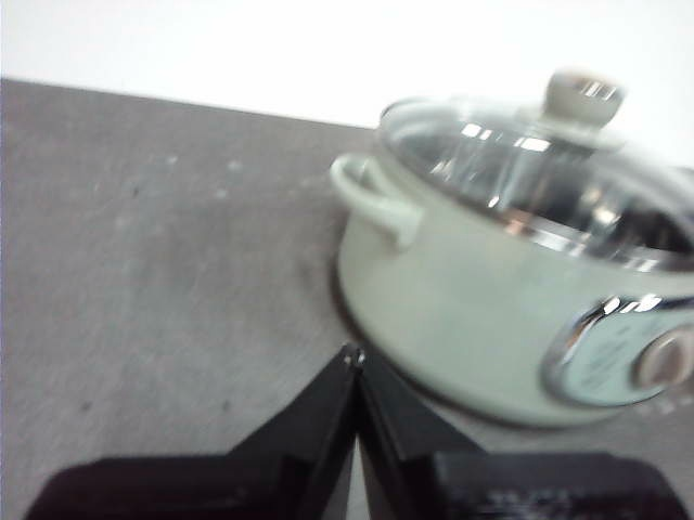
Is the separation between the pot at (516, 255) and the tool tip below 2.7in? (yes/no) -> no
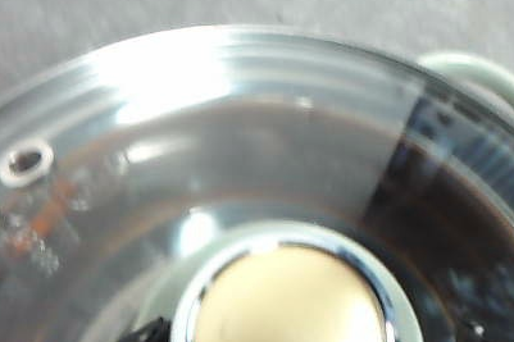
Is the separation between the lid at (82, 215) and the tool tip below 8in? (yes/no) -> yes
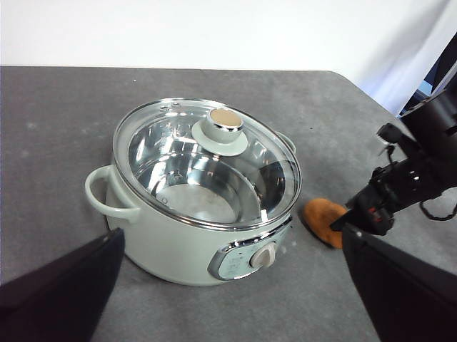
Is the separation between the pot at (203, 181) and the tool tip below 30in? (yes/no) -> yes
